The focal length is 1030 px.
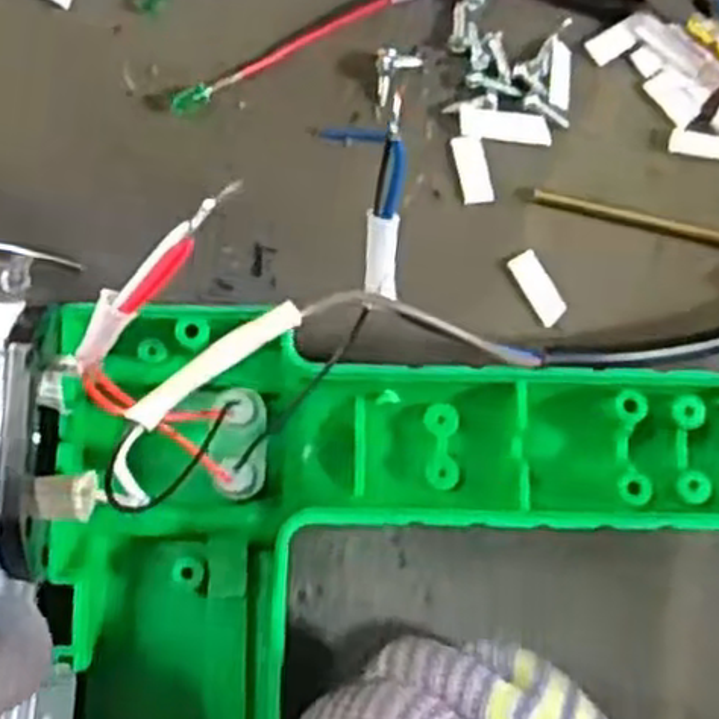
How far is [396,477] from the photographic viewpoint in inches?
9.19

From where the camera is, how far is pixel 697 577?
259mm

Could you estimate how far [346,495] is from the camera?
23.1cm

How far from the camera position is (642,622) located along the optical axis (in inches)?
10.09

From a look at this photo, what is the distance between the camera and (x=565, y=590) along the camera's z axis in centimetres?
25.6

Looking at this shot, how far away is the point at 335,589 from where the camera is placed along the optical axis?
247 mm

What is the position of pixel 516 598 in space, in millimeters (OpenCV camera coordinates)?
(37, 56, 254)

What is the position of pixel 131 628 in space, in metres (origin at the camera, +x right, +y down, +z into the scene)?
(-0.052, 0.061, 0.238)

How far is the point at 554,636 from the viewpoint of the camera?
253mm

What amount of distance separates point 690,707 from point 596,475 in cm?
6.5

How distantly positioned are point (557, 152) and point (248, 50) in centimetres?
8.6

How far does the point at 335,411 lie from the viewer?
0.237 meters

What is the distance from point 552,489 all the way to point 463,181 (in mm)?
83

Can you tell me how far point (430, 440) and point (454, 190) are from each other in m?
0.071

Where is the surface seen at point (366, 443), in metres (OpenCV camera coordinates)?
(0.001, 0.019, 0.236)

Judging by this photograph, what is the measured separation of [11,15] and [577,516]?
0.605 feet

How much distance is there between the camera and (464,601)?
25.2 cm

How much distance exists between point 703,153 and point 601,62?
3.6 cm
